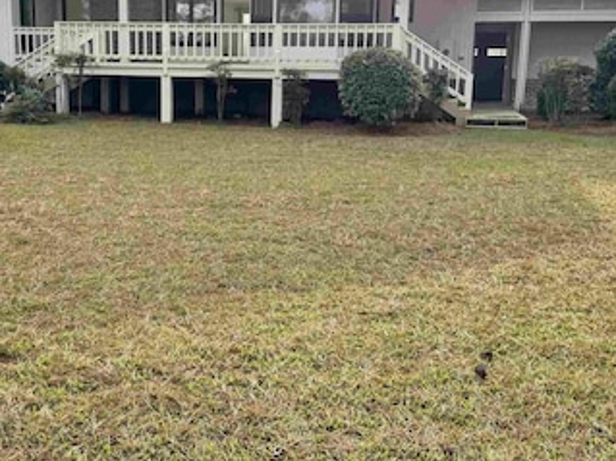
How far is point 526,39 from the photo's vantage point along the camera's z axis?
20092 millimetres

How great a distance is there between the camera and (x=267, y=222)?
22.0 feet

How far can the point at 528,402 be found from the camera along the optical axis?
11.3 ft

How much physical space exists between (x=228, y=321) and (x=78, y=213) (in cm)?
318

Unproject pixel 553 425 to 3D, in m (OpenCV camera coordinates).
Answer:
(1.04, 0.83, 3.24)

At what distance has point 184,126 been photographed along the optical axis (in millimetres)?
15070

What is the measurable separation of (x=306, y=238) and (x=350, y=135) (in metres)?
7.87

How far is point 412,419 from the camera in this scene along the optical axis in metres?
3.23

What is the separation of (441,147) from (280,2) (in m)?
7.06

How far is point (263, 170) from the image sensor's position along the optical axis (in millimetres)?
9650

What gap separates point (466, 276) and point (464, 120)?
36.2ft

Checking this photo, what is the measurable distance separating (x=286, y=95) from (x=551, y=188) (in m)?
7.97

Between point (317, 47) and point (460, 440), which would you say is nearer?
point (460, 440)

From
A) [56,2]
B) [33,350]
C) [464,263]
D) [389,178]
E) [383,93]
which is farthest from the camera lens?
[56,2]

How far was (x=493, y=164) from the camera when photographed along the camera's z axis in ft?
35.0

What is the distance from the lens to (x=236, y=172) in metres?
9.44

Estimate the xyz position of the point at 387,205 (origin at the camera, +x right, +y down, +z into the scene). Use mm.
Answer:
(795, -258, 7615)

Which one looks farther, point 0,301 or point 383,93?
point 383,93

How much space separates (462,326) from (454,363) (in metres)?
0.54

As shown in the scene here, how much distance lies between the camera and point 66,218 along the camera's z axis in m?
6.62

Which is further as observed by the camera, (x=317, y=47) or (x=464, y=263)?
(x=317, y=47)

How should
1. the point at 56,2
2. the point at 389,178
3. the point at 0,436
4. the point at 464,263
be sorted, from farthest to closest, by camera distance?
the point at 56,2 → the point at 389,178 → the point at 464,263 → the point at 0,436

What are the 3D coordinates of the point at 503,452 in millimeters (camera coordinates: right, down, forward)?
(767, 881, 3006)
